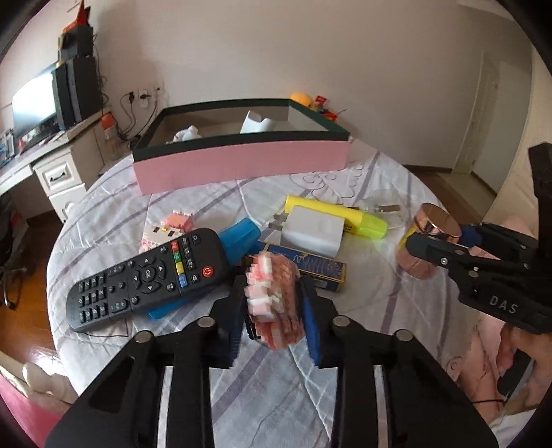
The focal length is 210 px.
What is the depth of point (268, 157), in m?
0.247
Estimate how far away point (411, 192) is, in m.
0.259
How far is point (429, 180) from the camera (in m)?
1.925
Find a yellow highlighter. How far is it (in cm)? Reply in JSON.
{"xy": [359, 223], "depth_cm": 18.4}
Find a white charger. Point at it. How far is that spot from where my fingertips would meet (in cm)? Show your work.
Where the fingertips would meet: at (270, 281), depth ~ 13.1 cm
White charger: at (309, 231), depth ~ 17.0 cm
Forward = object depth - fingertip depth = 17.0 - 13.1 = 3.9 cm
Right of the fingertips ~ 3.2 cm
Down from the fingertips ~ -3.1 cm
Distance = sqrt(forward**2 + right**2 + down**2) = sqrt(3.9**2 + 3.2**2 + (-3.1)**2) = 5.9 cm
